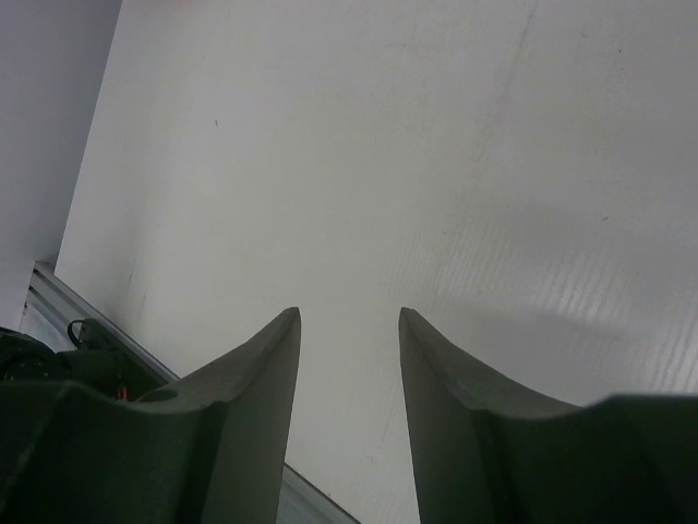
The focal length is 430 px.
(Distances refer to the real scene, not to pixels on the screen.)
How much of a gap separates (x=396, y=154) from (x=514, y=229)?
0.110m

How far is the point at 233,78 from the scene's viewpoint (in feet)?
1.476

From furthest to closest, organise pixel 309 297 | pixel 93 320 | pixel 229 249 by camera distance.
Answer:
pixel 93 320
pixel 229 249
pixel 309 297

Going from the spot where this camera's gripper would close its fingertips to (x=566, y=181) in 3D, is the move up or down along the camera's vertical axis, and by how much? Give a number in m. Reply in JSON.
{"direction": "up", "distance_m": 0.068}

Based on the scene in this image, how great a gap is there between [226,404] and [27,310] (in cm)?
79.2

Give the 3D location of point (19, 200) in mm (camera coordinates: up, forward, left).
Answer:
(93, 648, 505)

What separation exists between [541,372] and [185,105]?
45.9cm

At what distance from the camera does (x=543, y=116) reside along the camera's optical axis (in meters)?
0.279

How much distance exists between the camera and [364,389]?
326mm

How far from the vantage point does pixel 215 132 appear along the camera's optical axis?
1.503ft

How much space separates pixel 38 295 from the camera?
66.4 centimetres

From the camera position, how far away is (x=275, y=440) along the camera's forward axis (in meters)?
0.099

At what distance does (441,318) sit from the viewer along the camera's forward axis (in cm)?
30.0

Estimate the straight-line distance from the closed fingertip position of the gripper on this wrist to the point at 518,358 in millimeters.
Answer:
169

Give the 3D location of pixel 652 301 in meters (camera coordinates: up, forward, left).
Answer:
(-0.023, 0.235, -0.170)

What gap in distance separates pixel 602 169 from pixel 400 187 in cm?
13.5

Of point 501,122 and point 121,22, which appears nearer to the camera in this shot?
point 501,122

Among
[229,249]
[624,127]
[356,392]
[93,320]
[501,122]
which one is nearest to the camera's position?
[624,127]

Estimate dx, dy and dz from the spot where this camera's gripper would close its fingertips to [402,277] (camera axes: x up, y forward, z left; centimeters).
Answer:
(0.6, 17.0, -4.2)

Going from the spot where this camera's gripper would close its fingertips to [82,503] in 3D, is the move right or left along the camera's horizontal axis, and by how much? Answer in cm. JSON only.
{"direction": "left", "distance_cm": 2.1}

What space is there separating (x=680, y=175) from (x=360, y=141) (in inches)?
8.58

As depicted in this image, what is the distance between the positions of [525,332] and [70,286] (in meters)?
0.624

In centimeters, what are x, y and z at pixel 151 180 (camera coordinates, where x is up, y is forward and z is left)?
(9.8, 51.8, 24.1)

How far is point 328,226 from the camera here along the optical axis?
36.1 cm

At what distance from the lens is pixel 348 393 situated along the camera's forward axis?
13.13 inches

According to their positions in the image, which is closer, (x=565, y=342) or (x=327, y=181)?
(x=565, y=342)

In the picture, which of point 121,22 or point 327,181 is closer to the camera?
point 327,181
